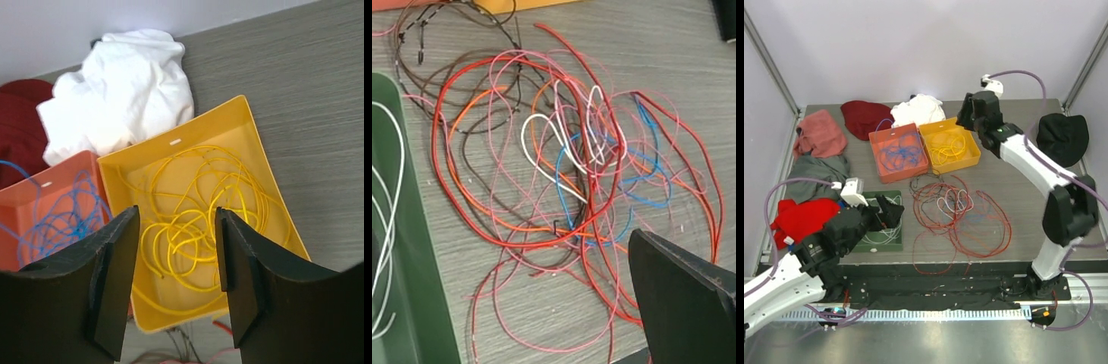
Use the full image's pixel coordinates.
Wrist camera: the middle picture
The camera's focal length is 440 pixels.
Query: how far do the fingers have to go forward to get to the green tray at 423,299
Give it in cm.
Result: To be level with the green tray at 423,299, the gripper must still advance 4.0 centimeters.
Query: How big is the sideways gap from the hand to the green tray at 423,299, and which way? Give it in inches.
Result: The off-center distance of the green tray at 423,299 from the gripper centerline is 2.0 inches to the left.
